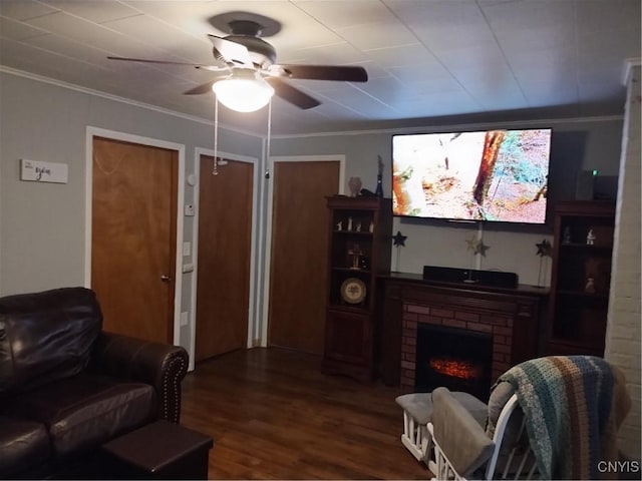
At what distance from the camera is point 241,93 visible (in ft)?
6.92

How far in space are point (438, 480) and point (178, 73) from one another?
2749 mm

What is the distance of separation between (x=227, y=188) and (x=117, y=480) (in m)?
3.09

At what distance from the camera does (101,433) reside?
259cm

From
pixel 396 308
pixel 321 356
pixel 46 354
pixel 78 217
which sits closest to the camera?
pixel 46 354

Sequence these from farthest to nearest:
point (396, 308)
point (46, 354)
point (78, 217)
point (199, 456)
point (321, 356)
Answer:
1. point (321, 356)
2. point (396, 308)
3. point (78, 217)
4. point (46, 354)
5. point (199, 456)

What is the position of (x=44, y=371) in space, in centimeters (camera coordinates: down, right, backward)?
(76, -160, -288)

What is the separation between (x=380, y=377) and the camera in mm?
4551

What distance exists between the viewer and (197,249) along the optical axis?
4.56 metres

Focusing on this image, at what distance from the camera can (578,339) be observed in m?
3.79

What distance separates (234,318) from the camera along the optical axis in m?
5.14

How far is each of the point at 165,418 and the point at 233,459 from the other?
48cm

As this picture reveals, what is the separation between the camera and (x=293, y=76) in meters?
2.18

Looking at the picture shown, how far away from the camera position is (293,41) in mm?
2371

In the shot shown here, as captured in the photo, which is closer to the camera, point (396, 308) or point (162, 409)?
point (162, 409)

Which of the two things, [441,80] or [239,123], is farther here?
[239,123]

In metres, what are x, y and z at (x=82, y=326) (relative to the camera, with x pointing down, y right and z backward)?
(0.55, -1.51, -3.17)

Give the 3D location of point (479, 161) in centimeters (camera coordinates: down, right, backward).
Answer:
(-62, 126, -394)

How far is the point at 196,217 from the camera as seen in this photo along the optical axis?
451cm

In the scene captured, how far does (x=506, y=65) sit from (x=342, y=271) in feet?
8.01

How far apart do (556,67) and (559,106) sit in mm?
1054

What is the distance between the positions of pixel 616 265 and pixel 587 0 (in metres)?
1.29

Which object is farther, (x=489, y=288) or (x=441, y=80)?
(x=489, y=288)
